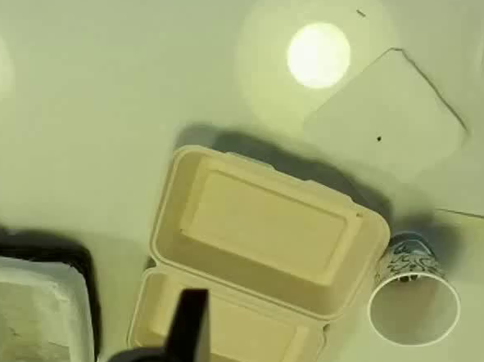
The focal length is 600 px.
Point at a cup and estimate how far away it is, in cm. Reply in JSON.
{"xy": [413, 302], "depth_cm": 65.4}
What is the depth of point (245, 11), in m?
0.570
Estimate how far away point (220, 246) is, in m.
0.701
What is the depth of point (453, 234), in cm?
65.4
